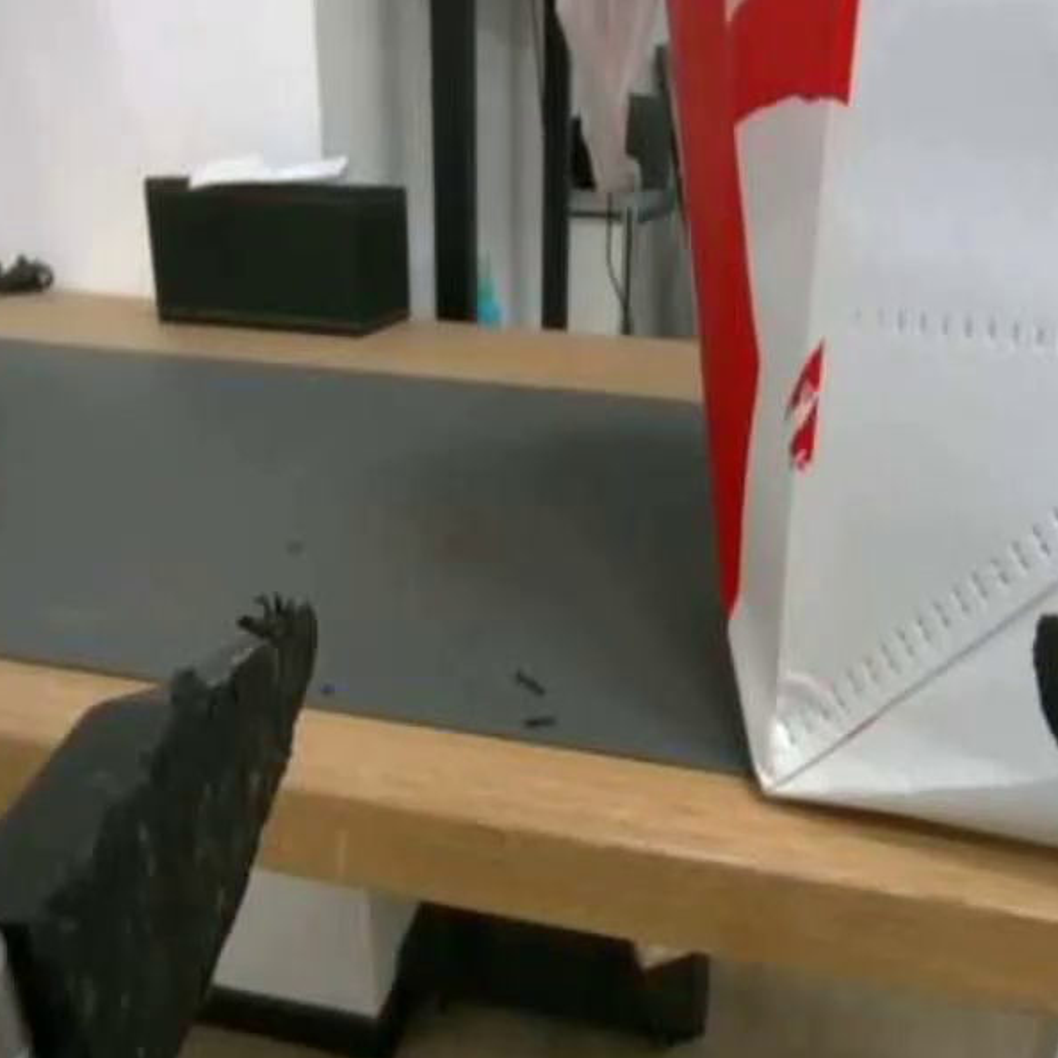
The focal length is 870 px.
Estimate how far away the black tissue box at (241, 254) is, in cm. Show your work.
Actual size ≈ 23.0 cm
Opposite edges: (152, 250), (407, 262)
Apparent size = √((407 - 152)² + (262 - 250)²) = 255 px
Distance from the camera = focal length × actual size / apparent size = 870 × 23.0 / 255 = 78.5 cm
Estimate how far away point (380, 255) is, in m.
0.812
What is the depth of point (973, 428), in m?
0.217
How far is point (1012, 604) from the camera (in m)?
0.223
